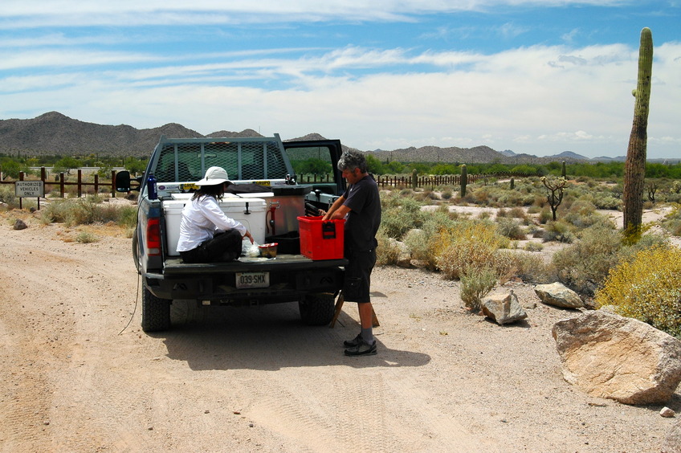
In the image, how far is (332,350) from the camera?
706 centimetres

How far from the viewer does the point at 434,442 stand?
4684mm

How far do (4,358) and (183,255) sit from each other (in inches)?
76.3

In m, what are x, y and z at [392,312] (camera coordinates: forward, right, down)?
(9.07, 0.69, 1.14)

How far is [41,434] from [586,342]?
4.49 meters

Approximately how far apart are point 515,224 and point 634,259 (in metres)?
10.8

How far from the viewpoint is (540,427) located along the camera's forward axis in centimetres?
499

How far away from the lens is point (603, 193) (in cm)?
4150

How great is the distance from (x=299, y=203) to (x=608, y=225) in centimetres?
1192

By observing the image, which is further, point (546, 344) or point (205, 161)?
point (205, 161)

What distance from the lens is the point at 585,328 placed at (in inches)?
238

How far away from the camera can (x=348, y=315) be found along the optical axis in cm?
885

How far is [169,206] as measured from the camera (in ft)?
22.9

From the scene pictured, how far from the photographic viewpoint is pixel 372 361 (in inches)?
262

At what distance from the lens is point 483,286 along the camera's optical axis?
8.90 meters

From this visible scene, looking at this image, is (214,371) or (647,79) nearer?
(214,371)

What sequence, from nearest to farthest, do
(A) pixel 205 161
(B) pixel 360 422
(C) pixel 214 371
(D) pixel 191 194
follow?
1. (B) pixel 360 422
2. (C) pixel 214 371
3. (D) pixel 191 194
4. (A) pixel 205 161

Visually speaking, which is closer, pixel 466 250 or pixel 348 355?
pixel 348 355

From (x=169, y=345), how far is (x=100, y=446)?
8.65ft

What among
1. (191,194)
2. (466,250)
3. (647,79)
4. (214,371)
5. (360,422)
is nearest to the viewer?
(360,422)

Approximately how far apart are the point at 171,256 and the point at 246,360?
1359 millimetres

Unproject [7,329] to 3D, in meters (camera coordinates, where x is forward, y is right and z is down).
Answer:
(7.59, -3.71, 1.15)

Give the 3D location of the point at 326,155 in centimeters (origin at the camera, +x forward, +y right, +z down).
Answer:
(1033, -21, -108)
